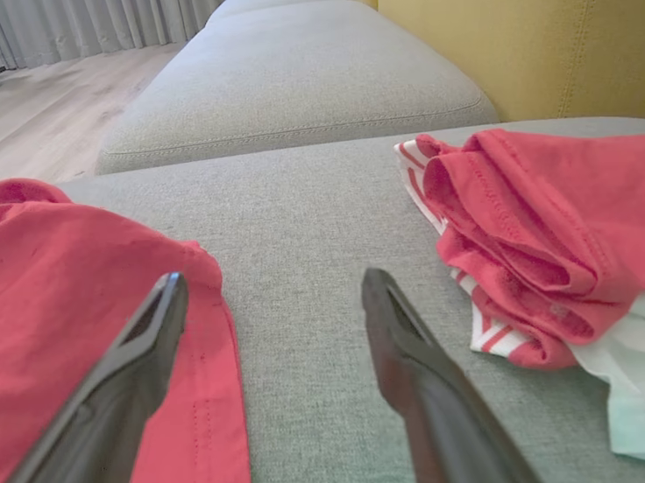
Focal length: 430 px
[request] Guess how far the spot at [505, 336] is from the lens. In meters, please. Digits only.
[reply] 0.176
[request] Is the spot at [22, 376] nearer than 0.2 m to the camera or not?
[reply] Yes.
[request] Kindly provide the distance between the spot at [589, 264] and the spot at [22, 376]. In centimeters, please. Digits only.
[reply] 21.0
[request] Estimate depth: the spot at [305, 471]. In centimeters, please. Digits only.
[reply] 14.6
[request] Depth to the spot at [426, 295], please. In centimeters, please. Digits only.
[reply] 20.9
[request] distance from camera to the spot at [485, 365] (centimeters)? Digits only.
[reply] 17.7
